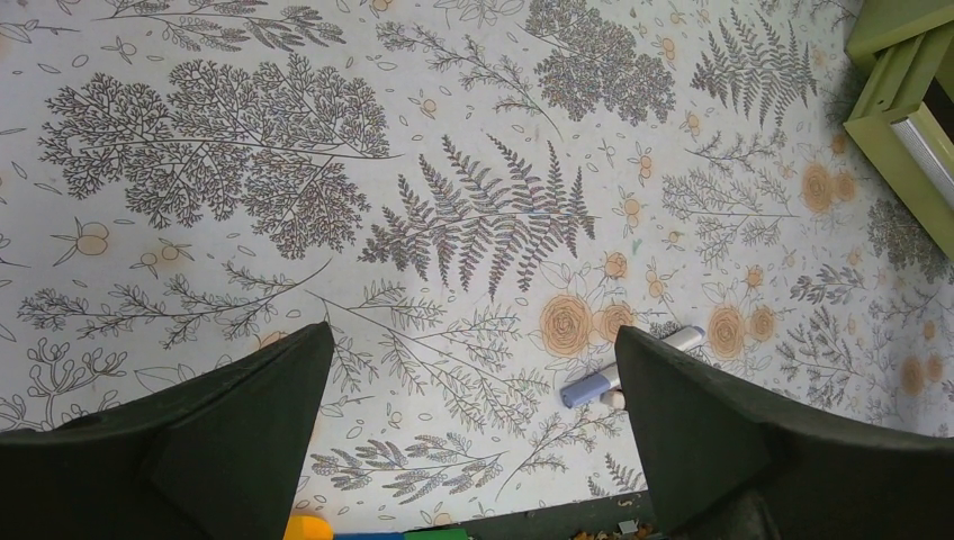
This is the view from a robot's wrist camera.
If you want to line up with the blue-capped marker at (586, 389), is it a left or a right move? Answer in a sentence.
Answer: Aligning the TCP with the blue-capped marker at (586, 389) requires a shift to the right.
From the fingertips, how far forward (along the gripper axis) is the blue-capped marker at (586, 389)? Answer in a sentence.
Answer: For the fingertips to be even with the blue-capped marker at (586, 389), the arm must advance 5.9cm.
